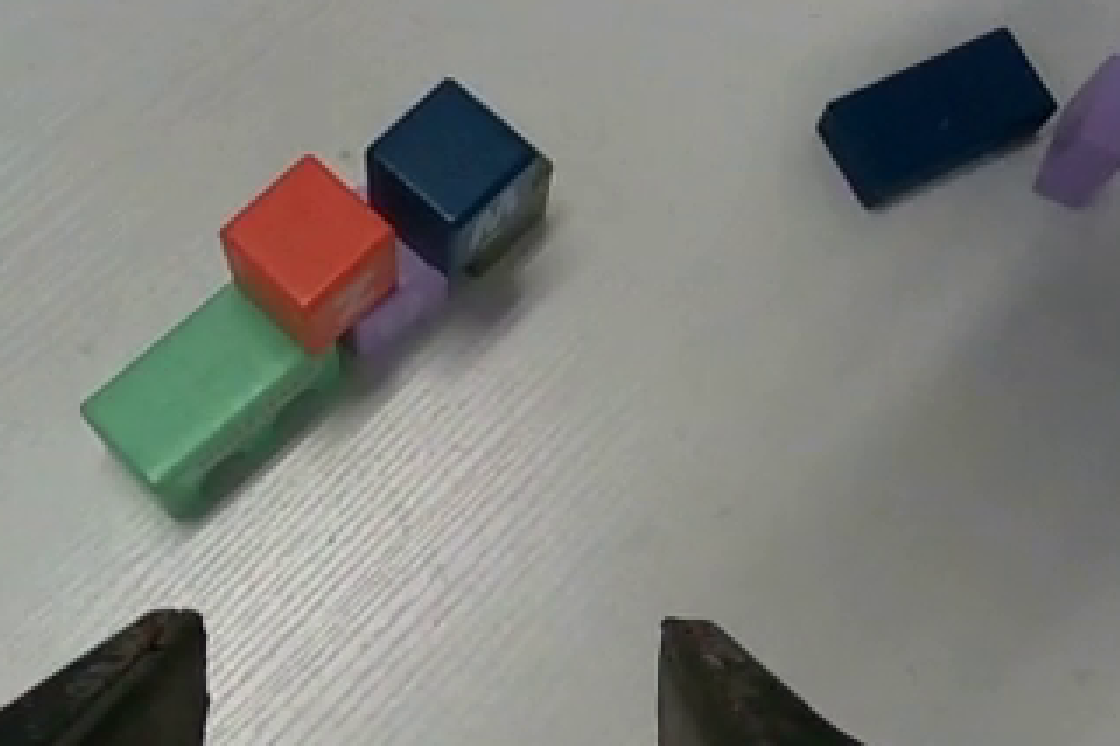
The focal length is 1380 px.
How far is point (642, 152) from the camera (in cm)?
39.0
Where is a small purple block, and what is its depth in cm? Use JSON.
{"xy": [1097, 131], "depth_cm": 36.4}
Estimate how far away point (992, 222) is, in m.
0.388
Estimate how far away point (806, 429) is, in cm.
37.1
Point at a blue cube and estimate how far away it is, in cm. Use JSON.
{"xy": [456, 183], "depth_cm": 31.9}
